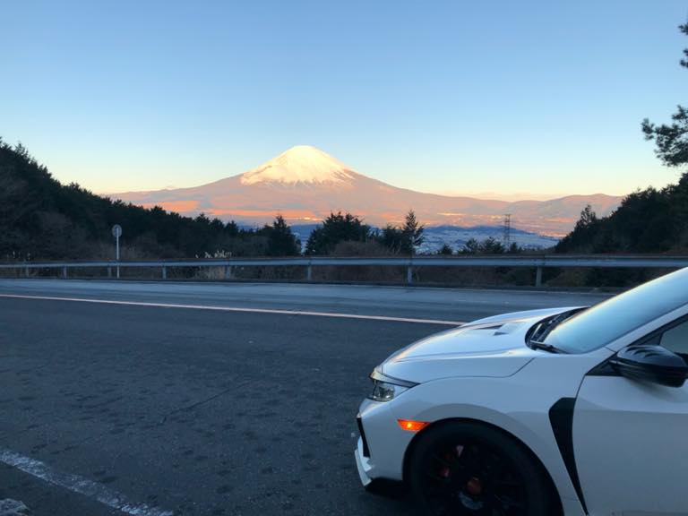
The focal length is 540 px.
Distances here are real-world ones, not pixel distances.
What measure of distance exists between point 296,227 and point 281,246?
31.1 ft

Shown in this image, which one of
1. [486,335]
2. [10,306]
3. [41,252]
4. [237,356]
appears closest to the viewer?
[486,335]

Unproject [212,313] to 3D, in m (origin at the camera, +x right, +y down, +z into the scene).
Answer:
(-2.56, 1.07, 10.59)

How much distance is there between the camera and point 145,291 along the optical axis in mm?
15852

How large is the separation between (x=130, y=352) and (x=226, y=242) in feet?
189

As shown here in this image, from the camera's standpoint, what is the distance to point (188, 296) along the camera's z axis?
13.8 metres

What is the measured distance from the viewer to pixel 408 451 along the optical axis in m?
2.81

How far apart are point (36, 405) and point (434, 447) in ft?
13.7

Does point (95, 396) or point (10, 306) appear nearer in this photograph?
point (95, 396)

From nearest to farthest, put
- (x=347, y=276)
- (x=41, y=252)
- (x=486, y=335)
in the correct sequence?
(x=486, y=335)
(x=347, y=276)
(x=41, y=252)

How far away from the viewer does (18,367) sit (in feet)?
21.6

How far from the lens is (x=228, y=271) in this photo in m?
21.0

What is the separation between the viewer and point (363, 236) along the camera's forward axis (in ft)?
107

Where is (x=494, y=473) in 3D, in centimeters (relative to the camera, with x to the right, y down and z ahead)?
(72, 103, 259)

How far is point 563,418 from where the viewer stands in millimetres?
2412

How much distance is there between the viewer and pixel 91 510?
3.19m

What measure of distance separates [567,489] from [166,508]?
222 cm

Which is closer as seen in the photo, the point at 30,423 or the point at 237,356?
the point at 30,423

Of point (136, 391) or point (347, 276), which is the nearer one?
point (136, 391)

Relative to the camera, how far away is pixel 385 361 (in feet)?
11.0

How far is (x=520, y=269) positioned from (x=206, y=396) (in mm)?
24264

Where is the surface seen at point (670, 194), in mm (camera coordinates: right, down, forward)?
(17382, -3362, 28938)

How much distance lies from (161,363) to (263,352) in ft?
4.07
